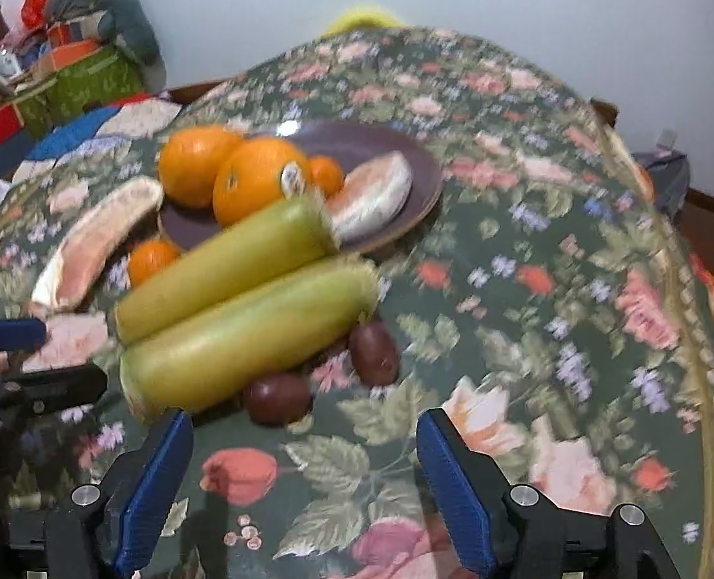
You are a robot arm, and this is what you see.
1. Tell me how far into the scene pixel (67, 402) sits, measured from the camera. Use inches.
roughly 4.9 inches
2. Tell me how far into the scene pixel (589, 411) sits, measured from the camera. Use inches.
roughly 6.4 inches
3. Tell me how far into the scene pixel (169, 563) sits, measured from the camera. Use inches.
roughly 4.0 inches
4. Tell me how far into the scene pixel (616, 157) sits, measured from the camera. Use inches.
roughly 15.3 inches
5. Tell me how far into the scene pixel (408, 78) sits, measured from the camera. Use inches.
roughly 18.3 inches
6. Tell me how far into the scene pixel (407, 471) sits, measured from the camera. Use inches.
roughly 5.3 inches
